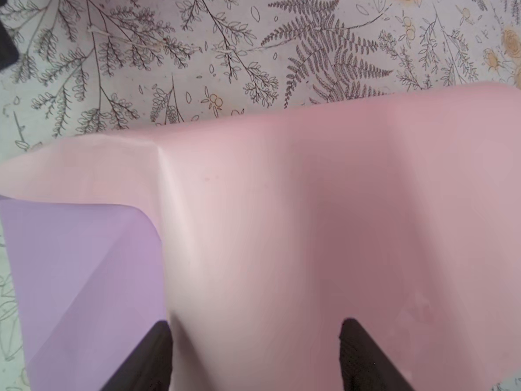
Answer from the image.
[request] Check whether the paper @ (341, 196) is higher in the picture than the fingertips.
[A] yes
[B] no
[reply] [A]
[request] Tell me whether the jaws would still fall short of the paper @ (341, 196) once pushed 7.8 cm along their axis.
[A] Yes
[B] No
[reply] [B]
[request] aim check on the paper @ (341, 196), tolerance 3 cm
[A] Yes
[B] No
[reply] [B]
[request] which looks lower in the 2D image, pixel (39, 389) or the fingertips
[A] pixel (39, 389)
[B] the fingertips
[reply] [A]
